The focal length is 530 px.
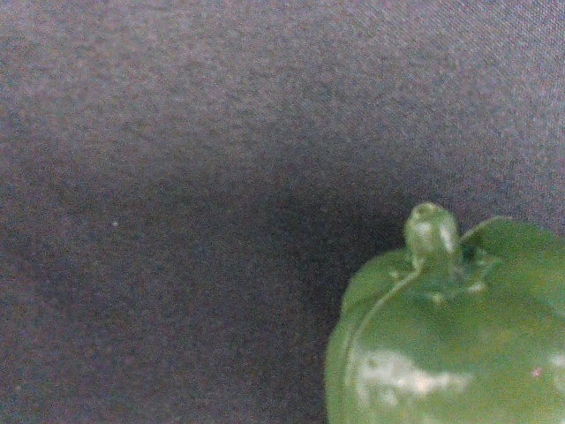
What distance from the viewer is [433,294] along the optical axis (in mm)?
76

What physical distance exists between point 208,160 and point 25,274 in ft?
0.145

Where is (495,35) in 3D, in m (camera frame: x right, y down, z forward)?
(0.043, -0.036, 0.110)

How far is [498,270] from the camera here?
0.078m

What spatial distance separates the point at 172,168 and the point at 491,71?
68 mm

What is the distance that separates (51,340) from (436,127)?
0.294 ft

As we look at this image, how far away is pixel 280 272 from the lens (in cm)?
11.0

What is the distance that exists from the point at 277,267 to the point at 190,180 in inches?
1.00

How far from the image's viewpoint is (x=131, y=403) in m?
0.111

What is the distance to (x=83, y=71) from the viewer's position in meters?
0.111

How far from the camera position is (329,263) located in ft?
0.360

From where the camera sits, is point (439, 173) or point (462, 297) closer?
point (462, 297)

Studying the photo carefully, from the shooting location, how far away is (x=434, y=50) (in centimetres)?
11.0

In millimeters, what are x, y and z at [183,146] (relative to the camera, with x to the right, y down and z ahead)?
(-21, -14, 110)

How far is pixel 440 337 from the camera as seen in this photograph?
0.230 ft

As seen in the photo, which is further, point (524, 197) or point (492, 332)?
point (524, 197)

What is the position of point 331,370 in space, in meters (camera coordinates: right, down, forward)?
(0.007, 0.024, 0.080)

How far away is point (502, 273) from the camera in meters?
0.077

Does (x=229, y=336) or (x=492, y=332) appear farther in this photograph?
(x=229, y=336)

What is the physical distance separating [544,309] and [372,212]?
0.044 meters
